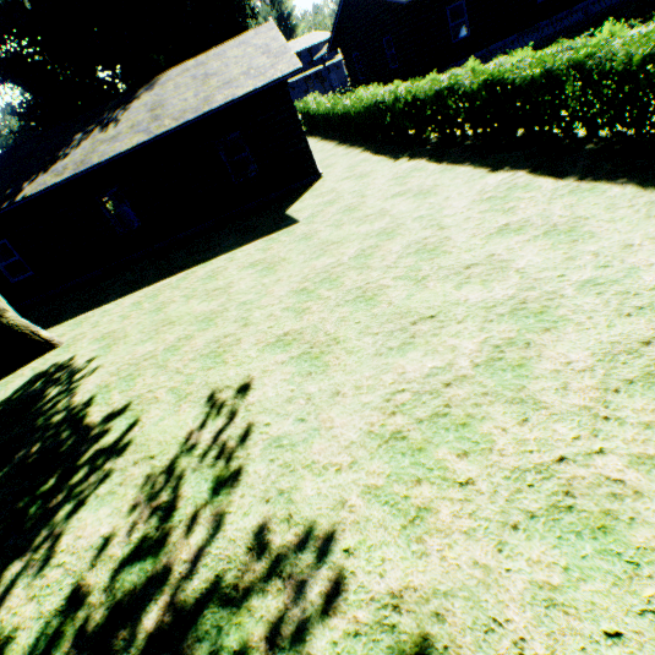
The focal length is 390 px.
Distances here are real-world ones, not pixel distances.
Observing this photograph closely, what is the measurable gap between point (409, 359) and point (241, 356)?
2.73 metres

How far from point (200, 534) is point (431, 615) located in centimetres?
219

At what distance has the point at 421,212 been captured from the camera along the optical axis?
823cm

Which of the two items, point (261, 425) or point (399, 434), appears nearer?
point (399, 434)

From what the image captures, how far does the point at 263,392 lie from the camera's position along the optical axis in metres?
5.20

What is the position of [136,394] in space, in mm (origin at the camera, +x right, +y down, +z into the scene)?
(-3162, 1099, 6378)

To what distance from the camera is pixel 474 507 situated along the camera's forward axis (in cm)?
312

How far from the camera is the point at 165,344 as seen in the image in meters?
7.56

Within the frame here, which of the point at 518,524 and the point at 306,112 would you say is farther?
the point at 306,112

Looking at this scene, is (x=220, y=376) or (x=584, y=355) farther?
(x=220, y=376)

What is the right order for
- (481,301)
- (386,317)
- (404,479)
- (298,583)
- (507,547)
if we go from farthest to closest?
(386,317) > (481,301) > (404,479) > (298,583) > (507,547)

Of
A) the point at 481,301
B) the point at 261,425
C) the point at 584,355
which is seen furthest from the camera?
the point at 481,301

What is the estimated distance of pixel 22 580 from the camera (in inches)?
161

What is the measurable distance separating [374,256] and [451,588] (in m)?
5.52

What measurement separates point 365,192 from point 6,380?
10.4m

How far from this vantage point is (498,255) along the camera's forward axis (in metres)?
5.82

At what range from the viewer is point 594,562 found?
2.61 metres

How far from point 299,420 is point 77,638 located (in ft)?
8.74

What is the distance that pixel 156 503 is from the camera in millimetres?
4291

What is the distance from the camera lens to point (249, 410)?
501 cm

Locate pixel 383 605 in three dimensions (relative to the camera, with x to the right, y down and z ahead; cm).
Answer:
(38, 189, 281)

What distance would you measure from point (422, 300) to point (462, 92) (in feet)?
24.9

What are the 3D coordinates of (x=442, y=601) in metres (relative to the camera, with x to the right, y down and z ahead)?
(0.74, 1.79, 2.71)
